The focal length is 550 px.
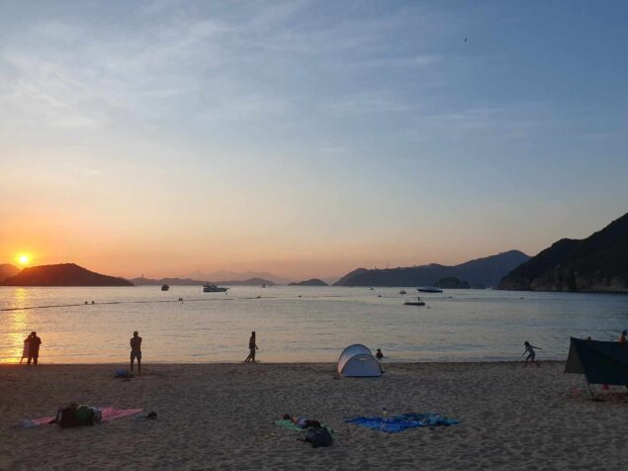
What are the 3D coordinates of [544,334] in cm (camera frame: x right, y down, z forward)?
(2399, 1035, 5756)

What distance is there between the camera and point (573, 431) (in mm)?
13898

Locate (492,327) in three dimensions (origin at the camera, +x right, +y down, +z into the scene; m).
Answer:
(21.73, 11.17, 67.50)

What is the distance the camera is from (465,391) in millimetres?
20688

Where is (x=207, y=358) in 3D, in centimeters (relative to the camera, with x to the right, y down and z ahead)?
(-692, 798, 3584)

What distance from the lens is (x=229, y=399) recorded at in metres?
19.0

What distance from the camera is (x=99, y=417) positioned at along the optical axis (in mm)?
14867

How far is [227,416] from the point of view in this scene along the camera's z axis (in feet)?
53.3

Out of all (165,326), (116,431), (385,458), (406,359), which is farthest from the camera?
(165,326)

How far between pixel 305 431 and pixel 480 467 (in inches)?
182

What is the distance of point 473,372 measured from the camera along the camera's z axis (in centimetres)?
2659

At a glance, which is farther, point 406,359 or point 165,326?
point 165,326

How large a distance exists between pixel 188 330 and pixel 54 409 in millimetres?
42290

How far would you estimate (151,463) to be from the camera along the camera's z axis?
1131 cm

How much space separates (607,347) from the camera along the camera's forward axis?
1805 cm

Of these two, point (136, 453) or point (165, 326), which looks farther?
point (165, 326)

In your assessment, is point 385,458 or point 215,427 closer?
point 385,458

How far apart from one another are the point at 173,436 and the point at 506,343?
39218 millimetres

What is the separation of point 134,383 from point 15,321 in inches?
2505

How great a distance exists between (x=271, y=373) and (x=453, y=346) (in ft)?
76.4

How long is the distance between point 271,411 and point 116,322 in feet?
205

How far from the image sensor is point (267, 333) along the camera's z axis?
55.2 meters

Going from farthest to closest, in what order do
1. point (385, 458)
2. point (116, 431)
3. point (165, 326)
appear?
point (165, 326)
point (116, 431)
point (385, 458)
